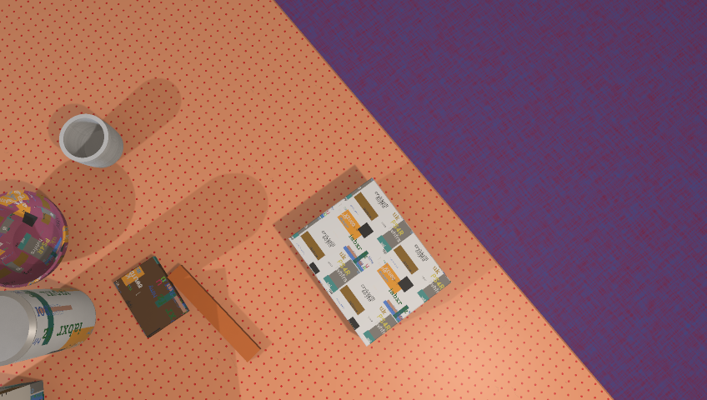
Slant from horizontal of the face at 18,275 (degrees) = 52
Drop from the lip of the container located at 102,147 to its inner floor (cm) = 4.2
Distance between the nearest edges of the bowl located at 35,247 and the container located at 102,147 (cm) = 4.8
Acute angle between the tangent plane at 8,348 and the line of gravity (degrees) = 90
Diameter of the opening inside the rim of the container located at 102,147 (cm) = 4.4
